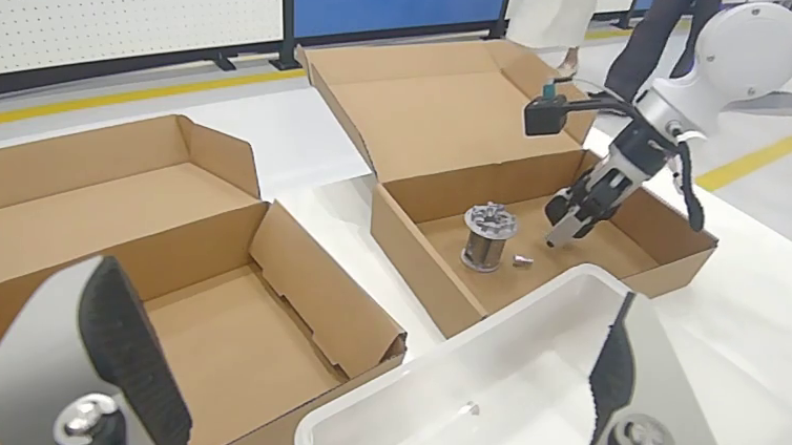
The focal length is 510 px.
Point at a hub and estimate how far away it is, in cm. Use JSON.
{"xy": [486, 233], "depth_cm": 50.9}
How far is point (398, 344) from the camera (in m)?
0.394
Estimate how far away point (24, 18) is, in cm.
176.7
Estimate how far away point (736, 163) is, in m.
2.061
